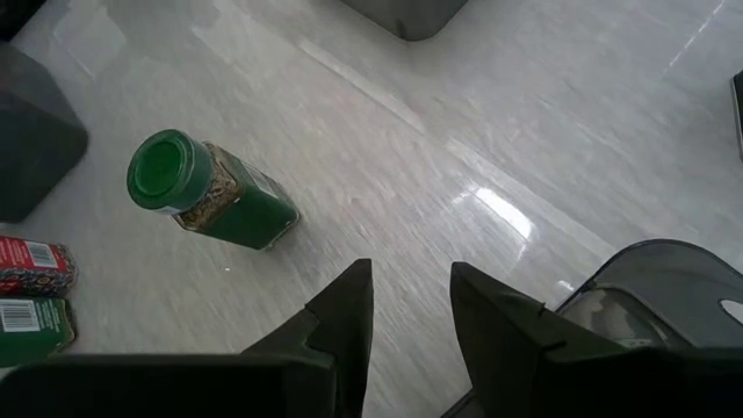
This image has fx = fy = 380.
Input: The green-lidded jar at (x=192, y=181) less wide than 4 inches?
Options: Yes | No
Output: Yes
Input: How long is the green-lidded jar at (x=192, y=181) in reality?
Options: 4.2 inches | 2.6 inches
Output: 4.2 inches
